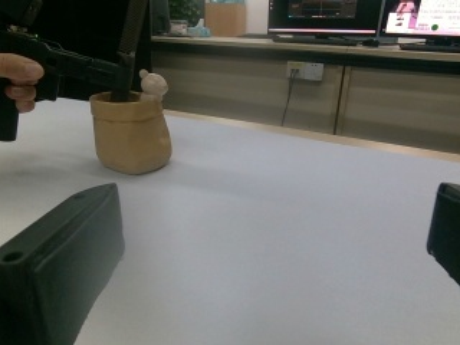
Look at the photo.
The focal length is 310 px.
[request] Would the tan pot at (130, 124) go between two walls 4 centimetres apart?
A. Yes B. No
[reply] B
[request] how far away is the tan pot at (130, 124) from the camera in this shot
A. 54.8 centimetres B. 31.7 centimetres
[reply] B
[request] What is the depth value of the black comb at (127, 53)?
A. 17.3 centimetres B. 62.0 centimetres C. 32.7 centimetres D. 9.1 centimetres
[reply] C
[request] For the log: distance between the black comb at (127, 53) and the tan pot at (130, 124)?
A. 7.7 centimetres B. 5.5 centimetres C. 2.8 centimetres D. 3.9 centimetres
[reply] A
